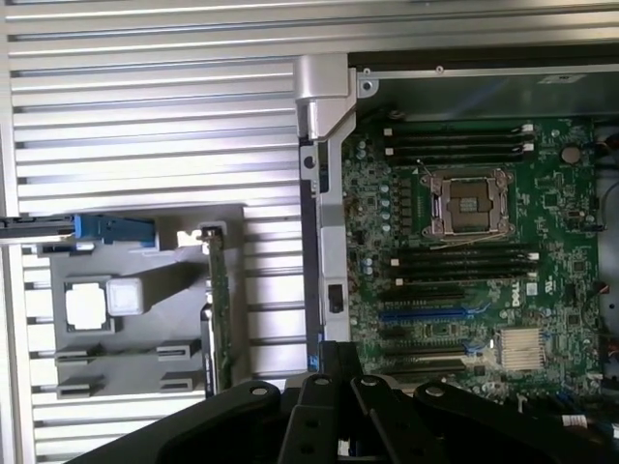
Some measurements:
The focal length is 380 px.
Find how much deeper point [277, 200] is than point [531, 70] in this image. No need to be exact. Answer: 16 centimetres
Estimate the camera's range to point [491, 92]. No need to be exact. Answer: 32 centimetres
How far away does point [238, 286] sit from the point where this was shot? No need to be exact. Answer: 43 centimetres
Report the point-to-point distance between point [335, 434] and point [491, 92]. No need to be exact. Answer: 32 centimetres
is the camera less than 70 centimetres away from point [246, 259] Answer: yes
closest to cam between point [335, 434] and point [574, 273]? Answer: point [335, 434]
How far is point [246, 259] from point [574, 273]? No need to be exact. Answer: 36 centimetres
